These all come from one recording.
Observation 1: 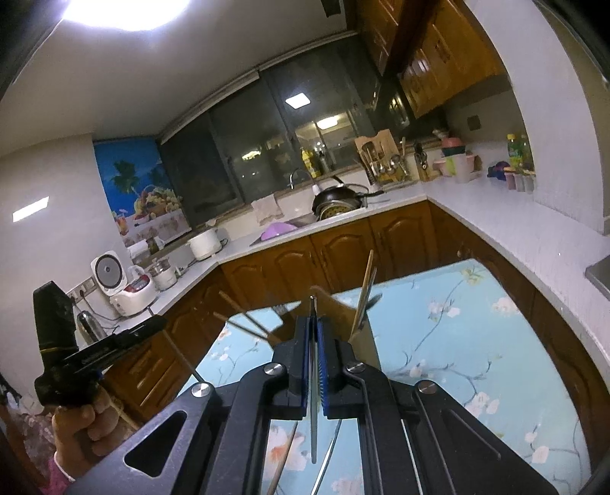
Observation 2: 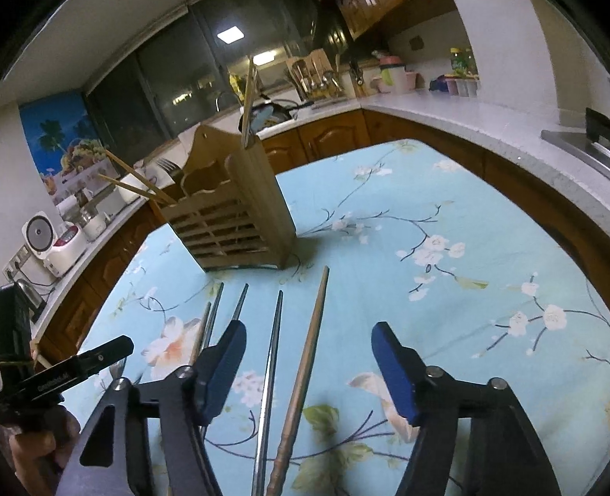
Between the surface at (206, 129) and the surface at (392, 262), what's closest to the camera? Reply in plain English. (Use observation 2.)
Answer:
Between the surface at (206, 129) and the surface at (392, 262), the lens is nearest to the surface at (392, 262).
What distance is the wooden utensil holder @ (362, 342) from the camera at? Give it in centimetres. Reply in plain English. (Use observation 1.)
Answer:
The depth of the wooden utensil holder @ (362, 342) is 27.8 cm.
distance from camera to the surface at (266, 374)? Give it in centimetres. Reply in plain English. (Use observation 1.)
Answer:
The range from the camera to the surface at (266, 374) is 7.3 cm.
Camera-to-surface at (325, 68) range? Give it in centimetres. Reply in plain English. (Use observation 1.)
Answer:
The camera sees the surface at (325, 68) at a depth of 162.2 cm.
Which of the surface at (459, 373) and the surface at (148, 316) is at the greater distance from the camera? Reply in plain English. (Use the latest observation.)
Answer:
When the surface at (459, 373) and the surface at (148, 316) are compared by camera distance, the farther is the surface at (148, 316).
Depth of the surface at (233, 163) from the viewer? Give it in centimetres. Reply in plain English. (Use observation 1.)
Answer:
The estimated depth of the surface at (233, 163) from the camera is 210.4 cm.
